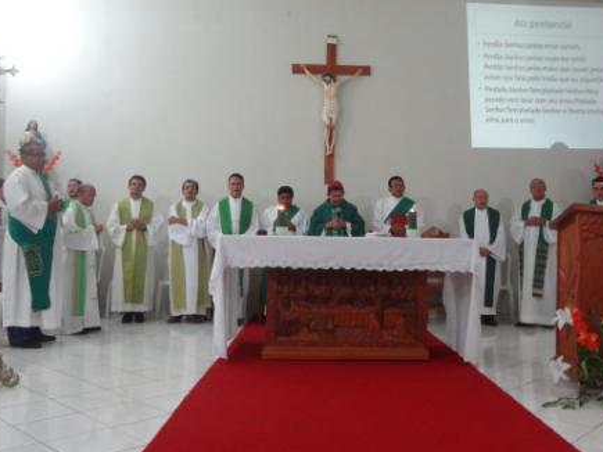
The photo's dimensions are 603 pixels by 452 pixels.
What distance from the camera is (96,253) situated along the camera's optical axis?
7.80 metres

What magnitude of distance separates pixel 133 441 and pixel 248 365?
1.76 metres

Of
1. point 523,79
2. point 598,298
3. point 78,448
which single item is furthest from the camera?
point 523,79

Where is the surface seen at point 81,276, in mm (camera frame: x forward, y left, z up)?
(6531, 2214, -507)

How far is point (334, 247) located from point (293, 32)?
4.27m

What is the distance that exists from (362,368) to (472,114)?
457 cm

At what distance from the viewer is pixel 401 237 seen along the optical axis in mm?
4959

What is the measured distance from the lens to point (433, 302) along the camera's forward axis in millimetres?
7388

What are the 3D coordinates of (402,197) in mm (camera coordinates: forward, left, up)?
(7617, -1218, 342)

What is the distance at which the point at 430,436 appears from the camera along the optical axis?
10.2ft

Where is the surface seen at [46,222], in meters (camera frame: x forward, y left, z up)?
(5.60, 2.20, 0.03)

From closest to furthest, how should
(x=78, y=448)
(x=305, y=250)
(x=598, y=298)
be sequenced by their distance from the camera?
(x=78, y=448), (x=598, y=298), (x=305, y=250)

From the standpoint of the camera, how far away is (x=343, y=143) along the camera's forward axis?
26.6ft

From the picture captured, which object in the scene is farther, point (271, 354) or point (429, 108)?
point (429, 108)

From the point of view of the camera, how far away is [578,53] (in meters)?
8.08

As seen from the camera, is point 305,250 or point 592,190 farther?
point 592,190

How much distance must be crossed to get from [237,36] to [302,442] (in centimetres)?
619

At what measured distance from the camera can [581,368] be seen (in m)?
3.82

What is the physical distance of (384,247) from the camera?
478 centimetres

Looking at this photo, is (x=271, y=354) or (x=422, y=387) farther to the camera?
(x=271, y=354)

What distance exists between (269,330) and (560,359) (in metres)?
2.19

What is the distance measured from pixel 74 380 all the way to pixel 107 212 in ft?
13.0

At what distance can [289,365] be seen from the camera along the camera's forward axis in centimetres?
479
